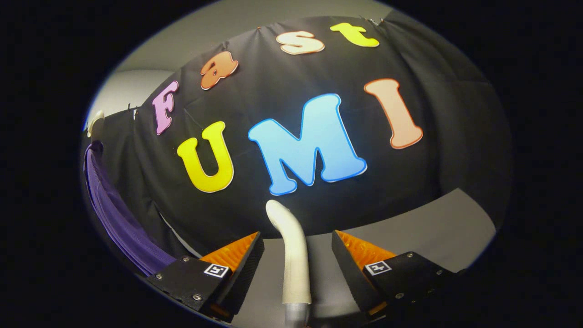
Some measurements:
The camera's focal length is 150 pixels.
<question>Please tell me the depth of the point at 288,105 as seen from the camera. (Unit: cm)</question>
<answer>46.2 centimeters</answer>
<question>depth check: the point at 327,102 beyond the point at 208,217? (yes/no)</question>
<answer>no</answer>
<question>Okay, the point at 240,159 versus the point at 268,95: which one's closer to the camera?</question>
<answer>the point at 268,95</answer>
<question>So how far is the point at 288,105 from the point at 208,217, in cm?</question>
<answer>69.6 centimeters</answer>
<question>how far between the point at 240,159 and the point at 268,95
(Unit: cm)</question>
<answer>29.7 centimeters</answer>
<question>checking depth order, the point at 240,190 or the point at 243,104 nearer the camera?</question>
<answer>the point at 243,104</answer>
